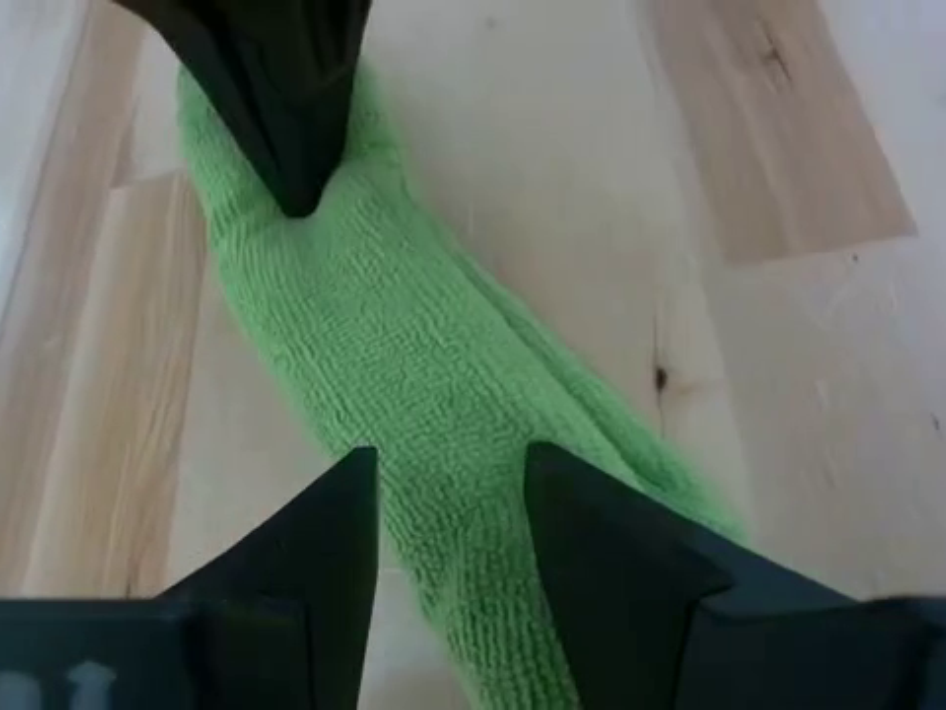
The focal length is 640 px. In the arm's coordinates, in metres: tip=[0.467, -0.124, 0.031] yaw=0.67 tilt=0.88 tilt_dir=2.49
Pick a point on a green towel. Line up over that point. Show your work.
Green towel: at (416, 363)
Spot straight below the gripper: (473, 509)
Gap right in the picture ~ -0.011 m
Gap up in the picture ~ 0.034 m
Picture right, in the arm's axes = (cos(yaw), sin(yaw)) = (cos(0.67), sin(0.67)) = (0.784, 0.621)
Picture up, in the arm's axes = (-sin(yaw), cos(yaw)) = (-0.621, 0.784)
Move = gap right * picture right + gap up * picture up = -0.011 * (0.784, 0.621) + 0.034 * (-0.621, 0.784) = (-0.030, 0.020) m
Target = tip + move = (0.467, -0.124) + (-0.030, 0.020) = (0.437, -0.104) m
Length of the move = sqrt((-0.030)**2 + 0.020**2) = 0.036 m
Lined up before moving (within 0.02 m)? 0.036 >= 0.02, so no
